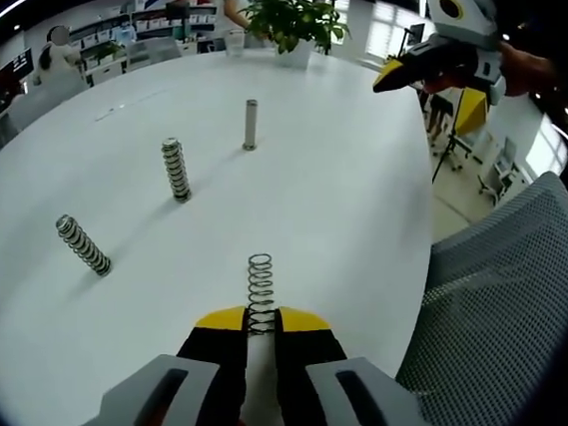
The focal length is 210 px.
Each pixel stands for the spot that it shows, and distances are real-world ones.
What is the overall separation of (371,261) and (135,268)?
7.21 inches

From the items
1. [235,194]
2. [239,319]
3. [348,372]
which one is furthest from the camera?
[235,194]

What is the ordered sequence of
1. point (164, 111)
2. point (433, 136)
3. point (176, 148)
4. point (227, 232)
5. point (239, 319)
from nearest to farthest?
point (239, 319) → point (176, 148) → point (227, 232) → point (164, 111) → point (433, 136)

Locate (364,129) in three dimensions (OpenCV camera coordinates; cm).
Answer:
(14.6, -14.7, 33.5)

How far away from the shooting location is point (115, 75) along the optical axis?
5.065 ft

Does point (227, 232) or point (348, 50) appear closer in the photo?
point (227, 232)

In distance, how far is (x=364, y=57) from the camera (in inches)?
145.16

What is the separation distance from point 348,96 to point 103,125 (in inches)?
22.52

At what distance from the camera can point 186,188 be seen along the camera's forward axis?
0.166 meters

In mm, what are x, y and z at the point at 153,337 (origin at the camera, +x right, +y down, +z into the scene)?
(-79, 78, 95)

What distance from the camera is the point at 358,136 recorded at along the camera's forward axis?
30.9 centimetres

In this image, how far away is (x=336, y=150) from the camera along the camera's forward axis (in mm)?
265

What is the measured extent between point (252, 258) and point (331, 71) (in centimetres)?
92.6

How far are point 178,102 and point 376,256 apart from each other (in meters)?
0.406

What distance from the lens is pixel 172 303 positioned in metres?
0.113

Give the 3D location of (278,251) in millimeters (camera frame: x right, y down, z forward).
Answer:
(-4, 29, 154)

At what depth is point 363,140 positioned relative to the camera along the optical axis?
11.96 inches

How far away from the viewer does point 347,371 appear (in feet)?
0.177

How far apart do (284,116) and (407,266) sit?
0.276 meters

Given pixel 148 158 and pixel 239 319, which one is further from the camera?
pixel 148 158

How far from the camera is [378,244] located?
0.172 meters

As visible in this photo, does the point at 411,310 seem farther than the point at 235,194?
No

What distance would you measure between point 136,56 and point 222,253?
300.8cm
